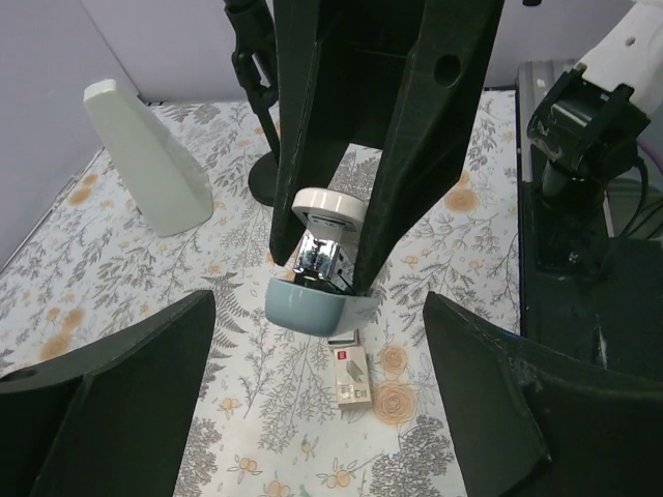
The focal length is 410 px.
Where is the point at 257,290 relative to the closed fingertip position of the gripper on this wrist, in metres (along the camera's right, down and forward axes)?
(-0.076, 0.027, 0.331)

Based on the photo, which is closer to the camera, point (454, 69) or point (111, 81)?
point (454, 69)

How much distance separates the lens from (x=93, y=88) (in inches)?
17.38

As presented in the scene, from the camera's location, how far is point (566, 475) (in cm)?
6.6

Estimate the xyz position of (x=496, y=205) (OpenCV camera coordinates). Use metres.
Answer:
(0.207, -0.056, 0.483)

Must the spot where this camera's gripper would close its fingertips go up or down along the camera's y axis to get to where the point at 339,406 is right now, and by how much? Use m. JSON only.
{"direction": "down", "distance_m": 0.122}

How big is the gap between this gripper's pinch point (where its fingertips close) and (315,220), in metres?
0.030

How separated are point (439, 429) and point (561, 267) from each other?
208mm

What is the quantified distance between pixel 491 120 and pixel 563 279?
0.270 meters

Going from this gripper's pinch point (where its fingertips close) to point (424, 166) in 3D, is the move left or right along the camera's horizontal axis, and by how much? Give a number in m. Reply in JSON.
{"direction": "right", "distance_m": 0.039}

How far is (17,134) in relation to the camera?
64.1 centimetres

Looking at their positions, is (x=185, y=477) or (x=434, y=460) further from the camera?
(x=185, y=477)

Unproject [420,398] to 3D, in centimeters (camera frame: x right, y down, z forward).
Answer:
(8.8, 13.3, 36.9)

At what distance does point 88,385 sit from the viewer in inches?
2.69

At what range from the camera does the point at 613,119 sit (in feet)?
1.098

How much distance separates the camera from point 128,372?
0.082 metres

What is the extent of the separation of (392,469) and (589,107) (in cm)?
35.3

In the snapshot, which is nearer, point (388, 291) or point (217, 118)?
point (388, 291)

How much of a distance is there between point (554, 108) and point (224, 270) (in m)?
0.396

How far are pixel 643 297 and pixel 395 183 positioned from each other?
374 millimetres

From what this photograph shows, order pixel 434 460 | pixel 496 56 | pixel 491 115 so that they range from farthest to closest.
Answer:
pixel 496 56
pixel 491 115
pixel 434 460

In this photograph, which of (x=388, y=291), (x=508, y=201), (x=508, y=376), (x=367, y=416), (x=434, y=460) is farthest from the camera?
(x=508, y=201)

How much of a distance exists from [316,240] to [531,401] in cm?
9.5

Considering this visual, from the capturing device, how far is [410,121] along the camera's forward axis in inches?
5.34

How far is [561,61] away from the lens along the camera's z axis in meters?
0.617

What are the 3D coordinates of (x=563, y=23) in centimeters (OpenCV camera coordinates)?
(34.5, -32.9, 57.7)

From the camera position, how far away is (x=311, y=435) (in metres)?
0.370
